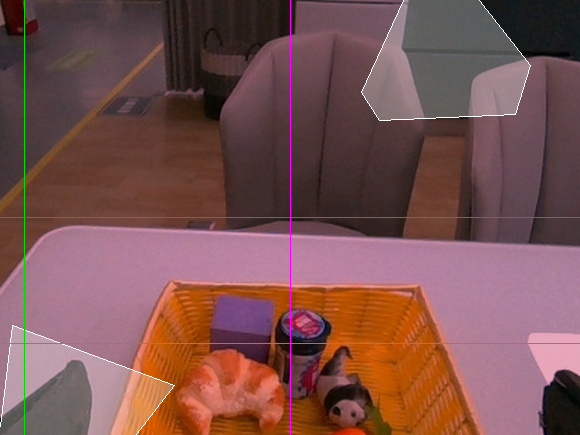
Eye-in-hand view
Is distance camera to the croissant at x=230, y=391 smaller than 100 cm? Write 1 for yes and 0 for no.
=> 1
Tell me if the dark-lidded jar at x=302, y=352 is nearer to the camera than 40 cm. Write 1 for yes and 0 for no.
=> 0
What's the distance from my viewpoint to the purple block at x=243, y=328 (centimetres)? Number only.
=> 52.4
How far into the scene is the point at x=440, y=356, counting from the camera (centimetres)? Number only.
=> 52.4
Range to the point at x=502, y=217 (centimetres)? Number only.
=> 104.2
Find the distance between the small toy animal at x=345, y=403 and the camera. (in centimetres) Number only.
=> 48.9
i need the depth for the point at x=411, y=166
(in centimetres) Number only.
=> 109.3
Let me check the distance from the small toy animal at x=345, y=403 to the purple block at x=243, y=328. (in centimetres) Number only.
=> 11.6
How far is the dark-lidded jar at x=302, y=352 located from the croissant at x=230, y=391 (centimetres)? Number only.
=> 7.3
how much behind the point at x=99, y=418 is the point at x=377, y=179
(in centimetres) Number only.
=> 62.2
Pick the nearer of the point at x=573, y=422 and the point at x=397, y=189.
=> point at x=573, y=422
